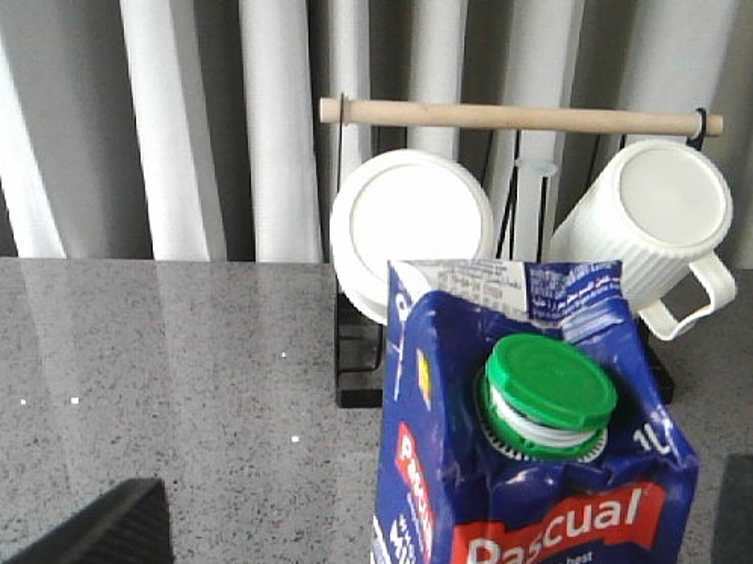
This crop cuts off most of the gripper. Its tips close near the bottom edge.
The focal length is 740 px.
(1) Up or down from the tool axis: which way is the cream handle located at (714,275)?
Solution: Move down.
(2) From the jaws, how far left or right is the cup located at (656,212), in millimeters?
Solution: That's 115 mm to the right.
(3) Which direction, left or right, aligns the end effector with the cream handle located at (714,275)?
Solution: It's right for the cream handle located at (714,275).
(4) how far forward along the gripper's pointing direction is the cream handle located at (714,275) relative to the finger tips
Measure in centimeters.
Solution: 29.7 cm from the fingertips.
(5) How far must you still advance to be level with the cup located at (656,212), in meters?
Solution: That'd be 0.309 m.
